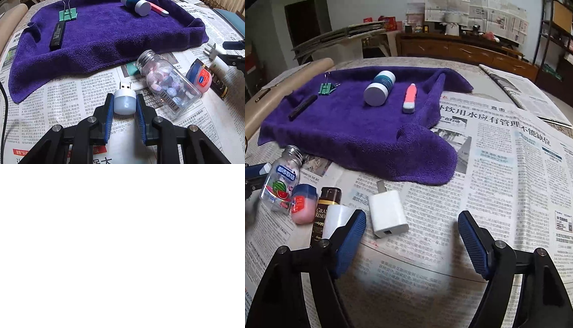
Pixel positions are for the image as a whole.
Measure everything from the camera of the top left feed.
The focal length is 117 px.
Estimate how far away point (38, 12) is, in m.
0.20
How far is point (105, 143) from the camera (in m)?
0.06
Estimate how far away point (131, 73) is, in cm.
15.0
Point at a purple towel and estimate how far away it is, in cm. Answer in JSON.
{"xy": [107, 34], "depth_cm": 19.1}
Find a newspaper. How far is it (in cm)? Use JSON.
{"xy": [54, 103], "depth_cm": 11.9}
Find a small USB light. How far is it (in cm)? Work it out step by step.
Position in the image: (124, 101)
Opposite edges: (113, 100), (136, 100)
Size in the image = 136 - 113 = 23 px
Actual size ~ 2.1 cm
Depth = focal length * actual size / size in the image = 117 * 2.1 / 23 = 10.7 cm
